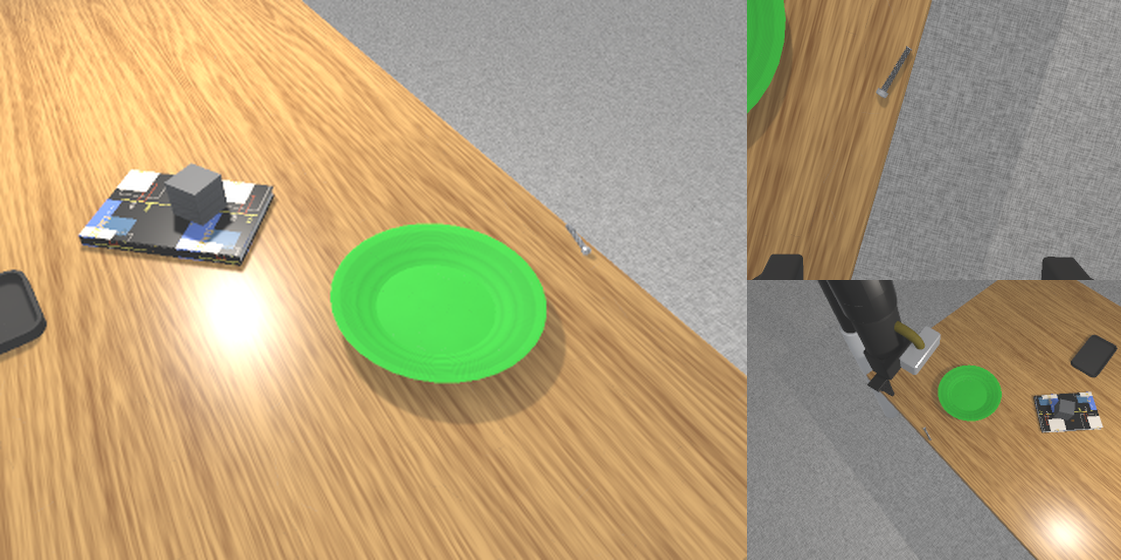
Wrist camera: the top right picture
Prompt: Is it the case that the spot at x=1119, y=26 lies farther from the camera than the spot at x=836, y=156?
Response: Yep

Prompt: Let me know the depth of the bolt @ x=893, y=73. Answer in centimeters.
Response: About 38.0 centimeters

Prompt: In terms of depth, which comes first from the camera: the spot at x=924, y=2 or the spot at x=1119, y=49?
Response: The spot at x=924, y=2

Prompt: the depth at the spot at x=1085, y=225 in centimeters?
Response: About 119.4 centimeters

Prompt: Estimate the distance that separates the spot at x=924, y=2 and the bolt @ x=893, y=73. Answer in centimeters.
Response: About 6.1 centimeters

Prompt: Can you tell me which is farther away, the spot at x=853, y=255 or the spot at x=768, y=23?
Response: The spot at x=853, y=255

